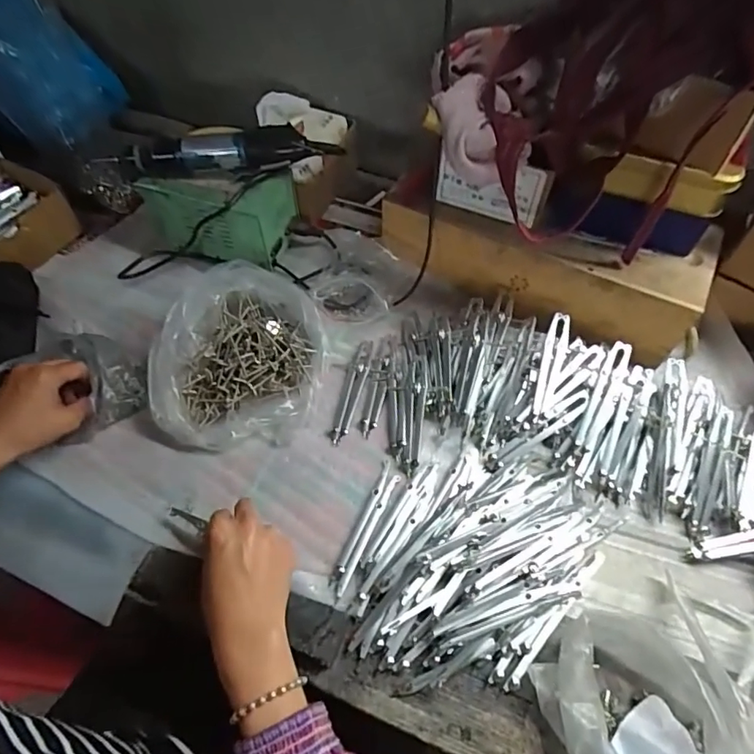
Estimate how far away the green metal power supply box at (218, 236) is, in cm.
63.8
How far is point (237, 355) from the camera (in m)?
0.52
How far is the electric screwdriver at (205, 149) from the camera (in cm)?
59.3
